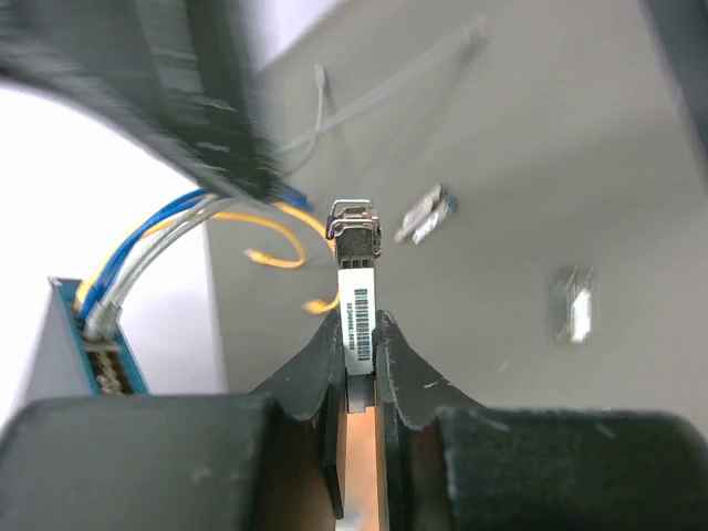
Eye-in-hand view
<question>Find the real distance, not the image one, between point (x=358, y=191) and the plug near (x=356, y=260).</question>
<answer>Measured in 3D, the distance from point (x=358, y=191) to the plug near (x=356, y=260) is 46.0 centimeters.</answer>
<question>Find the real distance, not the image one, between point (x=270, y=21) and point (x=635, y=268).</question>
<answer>Measured in 3D, the distance from point (x=270, y=21) to point (x=635, y=268) is 60.8 centimeters.</answer>
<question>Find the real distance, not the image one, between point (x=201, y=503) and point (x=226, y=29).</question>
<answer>Measured in 3D, the distance from point (x=201, y=503) to point (x=226, y=29) is 12.7 centimeters.</answer>
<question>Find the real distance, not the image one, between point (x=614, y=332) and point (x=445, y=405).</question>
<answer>Measured in 3D, the distance from point (x=614, y=332) to point (x=445, y=405) is 34.6 centimeters.</answer>
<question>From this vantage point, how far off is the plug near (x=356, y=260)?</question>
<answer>Looking through the camera, the plug near (x=356, y=260) is about 9.6 centimeters away.</answer>
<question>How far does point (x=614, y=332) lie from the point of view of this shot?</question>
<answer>From the lens, point (x=614, y=332) is about 35.6 centimeters away.</answer>
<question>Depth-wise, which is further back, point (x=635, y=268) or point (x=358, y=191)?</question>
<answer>Of point (x=635, y=268) and point (x=358, y=191), the one with the larger depth is point (x=358, y=191).</answer>
